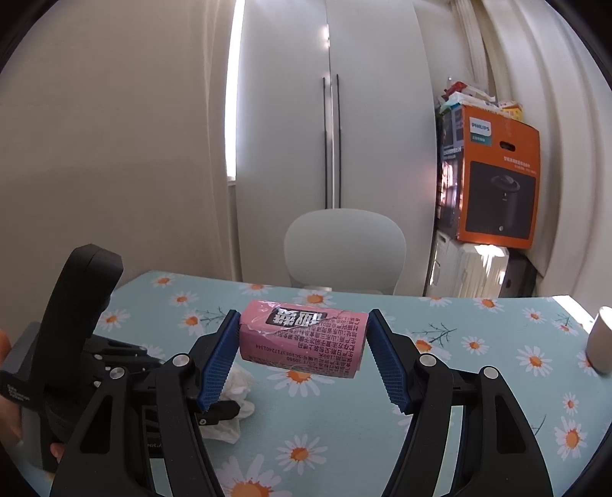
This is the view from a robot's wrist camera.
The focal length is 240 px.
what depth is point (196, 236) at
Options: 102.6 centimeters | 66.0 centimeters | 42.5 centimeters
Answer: 66.0 centimeters
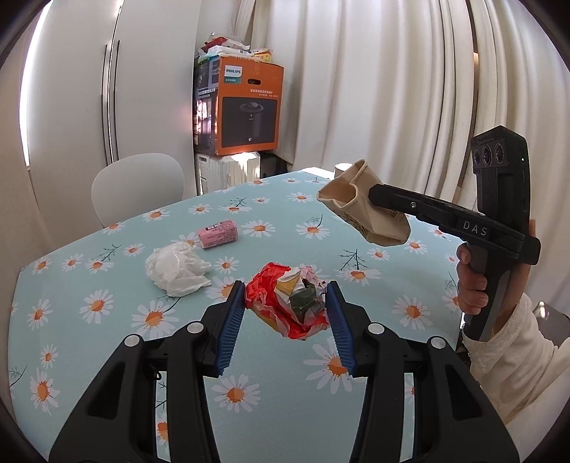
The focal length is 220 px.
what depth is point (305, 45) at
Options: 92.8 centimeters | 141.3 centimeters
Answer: 92.8 centimeters
